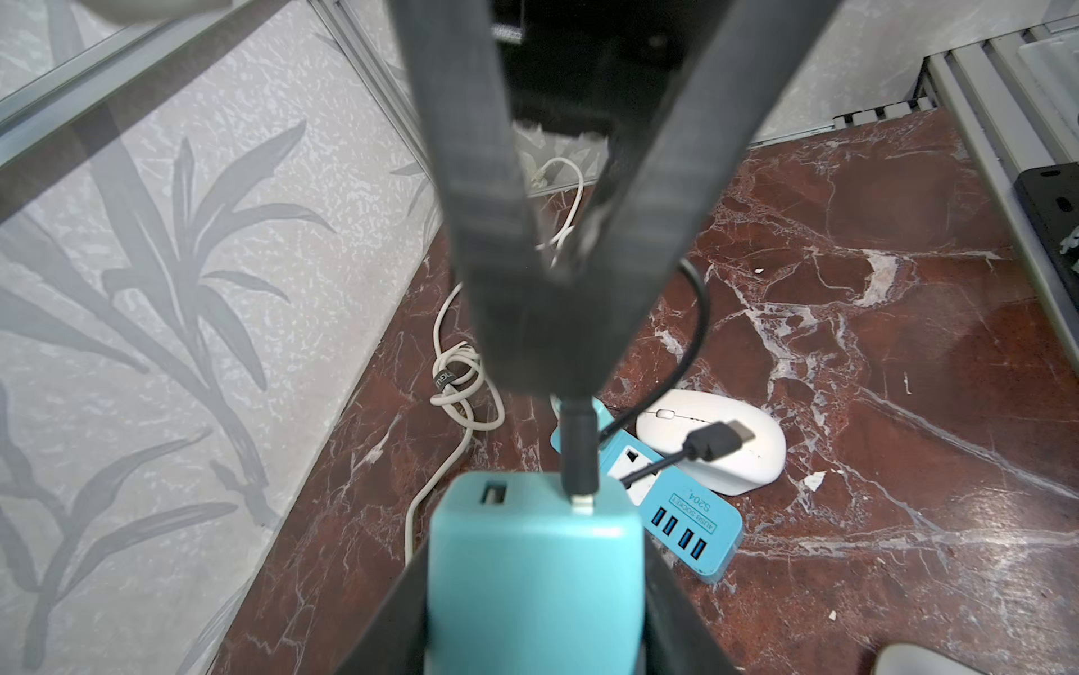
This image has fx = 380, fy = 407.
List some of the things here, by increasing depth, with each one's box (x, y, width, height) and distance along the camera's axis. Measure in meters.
blue power strip: [600, 431, 143, 153], 0.264 m
white computer mouse: [636, 390, 151, 106], 0.313 m

